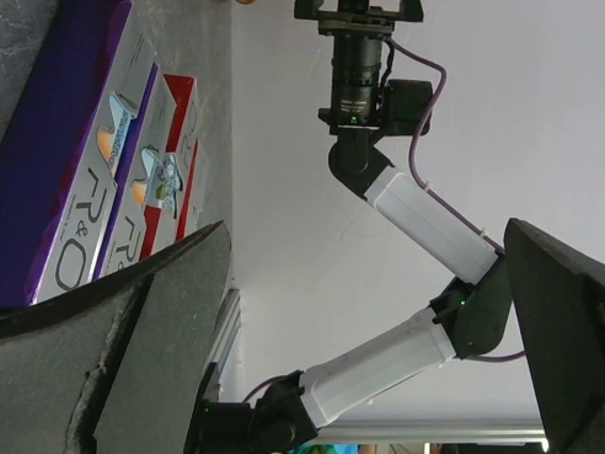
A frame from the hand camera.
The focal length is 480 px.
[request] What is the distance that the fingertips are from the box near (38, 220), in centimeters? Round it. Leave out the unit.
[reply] 17
